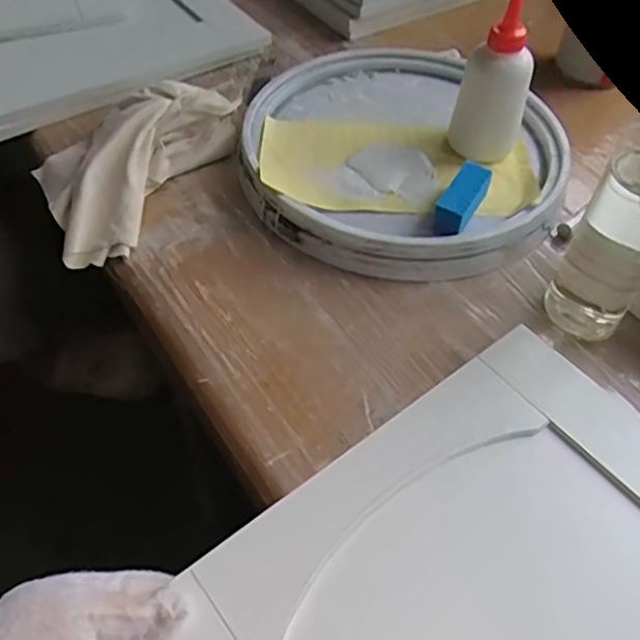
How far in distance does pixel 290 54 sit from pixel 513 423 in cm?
49.9

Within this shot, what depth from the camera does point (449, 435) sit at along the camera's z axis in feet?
1.343

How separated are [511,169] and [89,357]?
728mm

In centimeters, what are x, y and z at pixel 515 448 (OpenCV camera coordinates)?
(12.8, 8.4, 41.4)

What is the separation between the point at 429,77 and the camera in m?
0.676

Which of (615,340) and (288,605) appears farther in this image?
(615,340)

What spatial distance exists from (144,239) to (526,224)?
0.314 metres

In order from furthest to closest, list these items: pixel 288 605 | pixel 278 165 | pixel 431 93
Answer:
pixel 431 93 → pixel 278 165 → pixel 288 605

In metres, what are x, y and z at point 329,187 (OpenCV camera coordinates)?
(0.008, -0.113, 0.542)

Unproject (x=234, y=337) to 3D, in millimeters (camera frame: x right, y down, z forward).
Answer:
(-63, 13, 469)

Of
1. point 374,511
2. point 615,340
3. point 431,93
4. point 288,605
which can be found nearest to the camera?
point 288,605

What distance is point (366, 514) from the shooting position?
0.378 m

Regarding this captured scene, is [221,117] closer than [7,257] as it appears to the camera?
Yes

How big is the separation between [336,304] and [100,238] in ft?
0.666

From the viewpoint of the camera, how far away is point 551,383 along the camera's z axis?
43.4cm

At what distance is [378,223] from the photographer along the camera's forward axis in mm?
520

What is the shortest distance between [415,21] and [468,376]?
52.1 cm

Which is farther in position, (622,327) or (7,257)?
(7,257)

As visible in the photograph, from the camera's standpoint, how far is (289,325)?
47.8 cm

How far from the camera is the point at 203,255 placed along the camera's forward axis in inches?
20.49

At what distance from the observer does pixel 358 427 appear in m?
0.427

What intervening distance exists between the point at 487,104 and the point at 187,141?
26.8 centimetres

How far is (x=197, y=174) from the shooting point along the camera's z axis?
0.586 m
